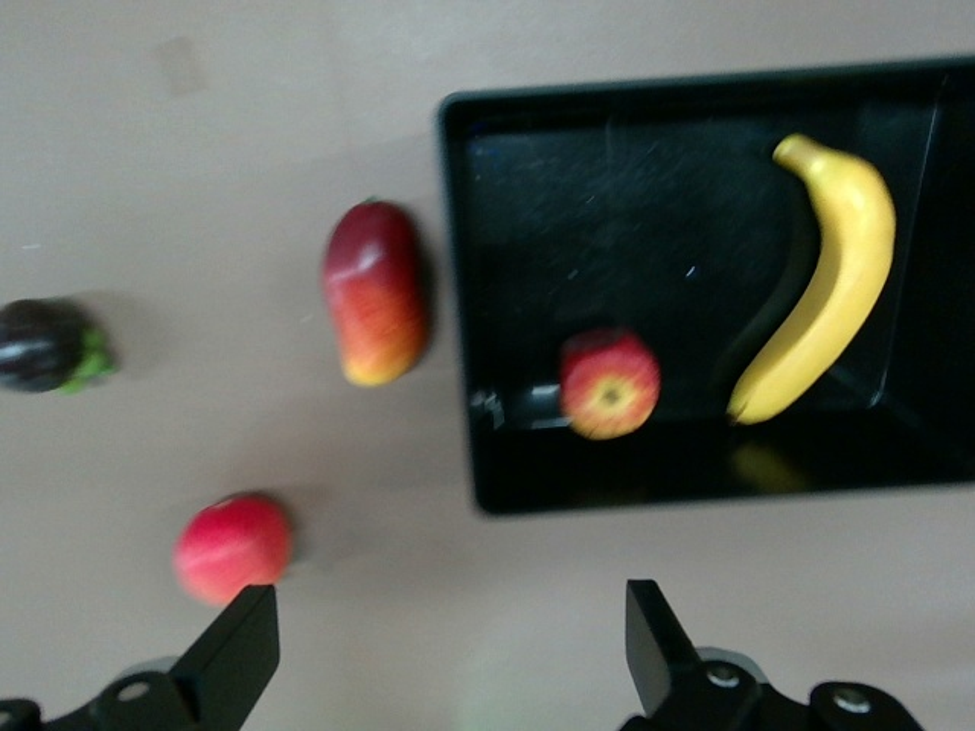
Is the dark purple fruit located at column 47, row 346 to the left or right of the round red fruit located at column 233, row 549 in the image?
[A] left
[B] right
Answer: [A] left
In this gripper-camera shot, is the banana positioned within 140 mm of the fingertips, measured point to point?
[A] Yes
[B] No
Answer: [B] No
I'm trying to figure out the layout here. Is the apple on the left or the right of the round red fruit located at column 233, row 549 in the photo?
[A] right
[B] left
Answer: [A] right
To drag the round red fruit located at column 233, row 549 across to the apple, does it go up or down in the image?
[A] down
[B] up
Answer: [B] up
